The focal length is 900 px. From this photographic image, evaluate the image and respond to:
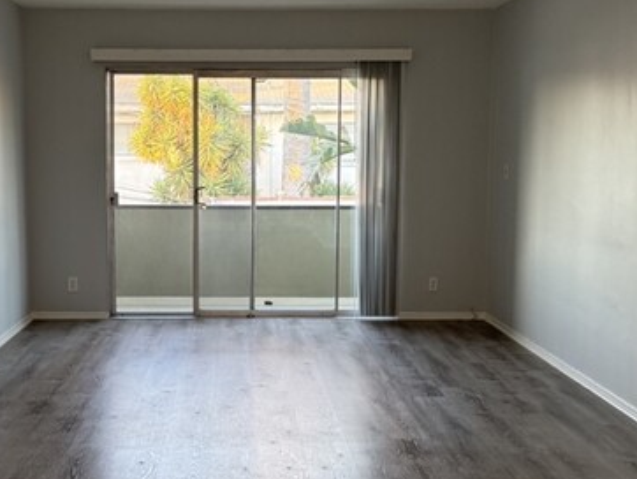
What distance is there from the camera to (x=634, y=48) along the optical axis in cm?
493

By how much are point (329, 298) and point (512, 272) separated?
5.13 feet

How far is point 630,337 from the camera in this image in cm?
497

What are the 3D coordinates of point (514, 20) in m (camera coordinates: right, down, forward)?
(1.46, -1.64, 6.93)

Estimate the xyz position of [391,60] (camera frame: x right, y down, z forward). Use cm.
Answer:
(58, -144, 737)

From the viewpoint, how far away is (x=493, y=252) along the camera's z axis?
752 cm

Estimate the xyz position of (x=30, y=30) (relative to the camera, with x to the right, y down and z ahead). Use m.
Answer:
(-2.31, -1.67, 7.10)

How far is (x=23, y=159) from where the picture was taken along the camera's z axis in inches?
280

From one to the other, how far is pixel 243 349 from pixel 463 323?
81.8 inches

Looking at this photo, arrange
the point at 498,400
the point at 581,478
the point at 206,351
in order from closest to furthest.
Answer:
1. the point at 581,478
2. the point at 498,400
3. the point at 206,351

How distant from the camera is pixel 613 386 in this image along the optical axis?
5.18 metres

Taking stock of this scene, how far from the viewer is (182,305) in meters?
7.60

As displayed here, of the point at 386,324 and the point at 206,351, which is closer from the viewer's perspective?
the point at 206,351

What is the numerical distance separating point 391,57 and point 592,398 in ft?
10.8

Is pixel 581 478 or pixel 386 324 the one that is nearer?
pixel 581 478

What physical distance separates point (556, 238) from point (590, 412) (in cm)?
148

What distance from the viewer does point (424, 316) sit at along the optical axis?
7688 mm

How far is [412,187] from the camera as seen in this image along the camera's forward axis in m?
7.56

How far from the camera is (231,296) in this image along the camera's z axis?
7.60m

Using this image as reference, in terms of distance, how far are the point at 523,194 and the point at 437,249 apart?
1079mm

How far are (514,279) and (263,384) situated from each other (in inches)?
97.3

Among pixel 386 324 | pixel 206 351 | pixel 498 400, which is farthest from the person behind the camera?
pixel 386 324

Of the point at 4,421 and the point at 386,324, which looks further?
the point at 386,324
